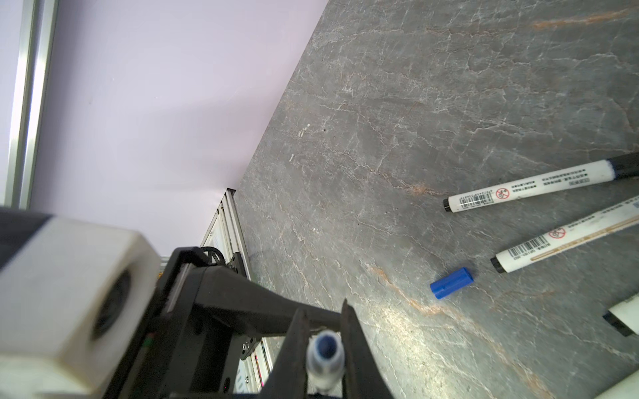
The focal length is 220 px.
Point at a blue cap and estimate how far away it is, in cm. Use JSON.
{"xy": [460, 277], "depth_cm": 19.3}
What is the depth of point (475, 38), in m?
0.236
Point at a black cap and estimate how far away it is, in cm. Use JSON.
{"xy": [493, 259], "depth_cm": 17.9}
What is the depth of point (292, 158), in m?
0.448
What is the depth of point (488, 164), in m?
0.205
